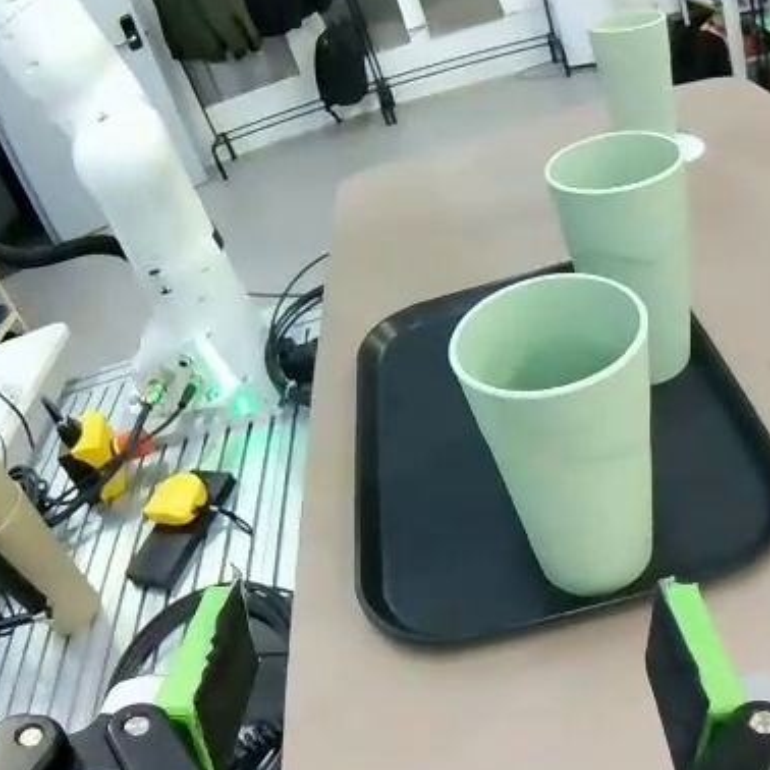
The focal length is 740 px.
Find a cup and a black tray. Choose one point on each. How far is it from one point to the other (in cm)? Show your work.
Cup: pixel (548, 351), depth ~ 36.2 cm
Black tray: pixel (451, 575), depth ~ 42.9 cm
Difference in the image plane ~ 13.6 cm
Depth difference = 42.9 - 36.2 = 6.7 cm
Straight-line distance = sqrt(difference in the image plane**2 + depth difference**2) = sqrt(13.6**2 + 6.7**2) = 15.2 cm
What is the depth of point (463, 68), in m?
4.030
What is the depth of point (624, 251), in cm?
42.3
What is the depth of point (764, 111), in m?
0.803
